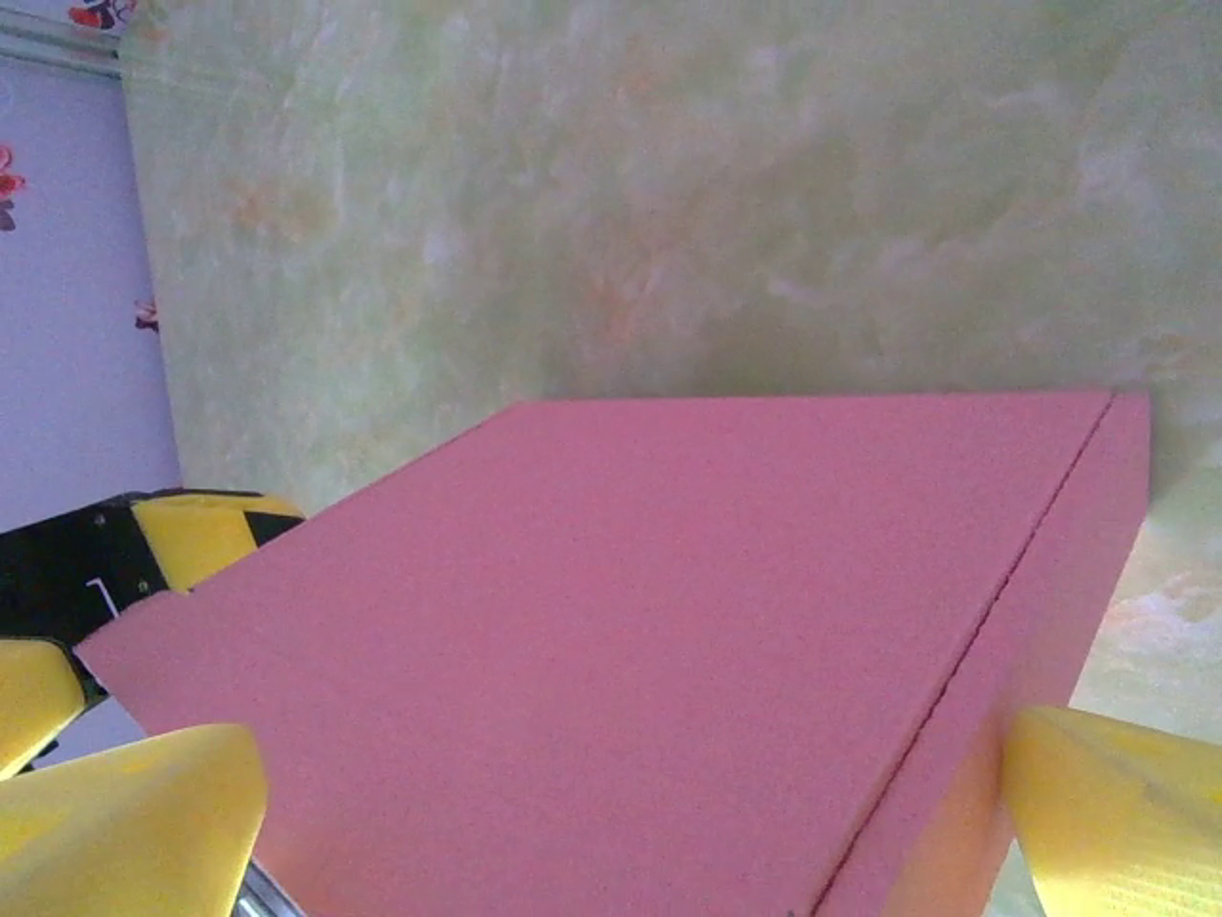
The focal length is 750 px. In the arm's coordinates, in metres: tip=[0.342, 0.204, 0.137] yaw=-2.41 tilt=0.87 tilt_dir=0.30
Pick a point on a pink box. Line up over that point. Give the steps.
Pink box: pixel (625, 658)
Going straight down, the gripper lands at: (630, 751)
Error right in the picture ≈ -0.014 m
Error up in the picture ≈ 0.005 m
Picture right, in the arm's axes = (cos(yaw), sin(yaw)) = (cos(-2.41), sin(-2.41)) = (-0.744, -0.668)
Picture up, in the arm's axes = (-sin(yaw), cos(yaw)) = (0.668, -0.744)
Move = error right × picture right + error up × picture up = -0.014 × (-0.744, -0.668) + 0.005 × (0.668, -0.744) = (0.014, 0.006) m
Target = tip + move = (0.342, 0.204) + (0.014, 0.006) = (0.356, 0.210) m
Length of the move = √(0.014² + 0.006²) = 0.015 m
Lined up before moving (within 0.02 m)? 0.015 < 0.02, so yes
